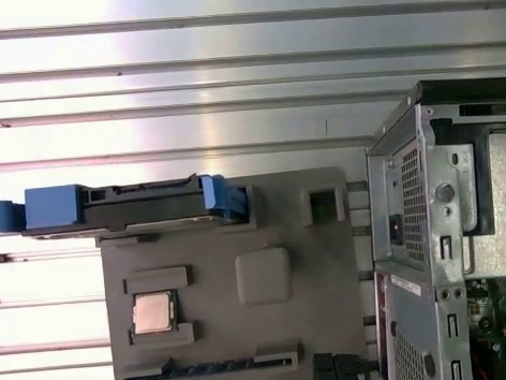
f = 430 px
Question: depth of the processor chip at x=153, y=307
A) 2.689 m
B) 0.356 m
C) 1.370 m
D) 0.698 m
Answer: B

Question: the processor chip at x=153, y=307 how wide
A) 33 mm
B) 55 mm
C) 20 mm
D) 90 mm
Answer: A

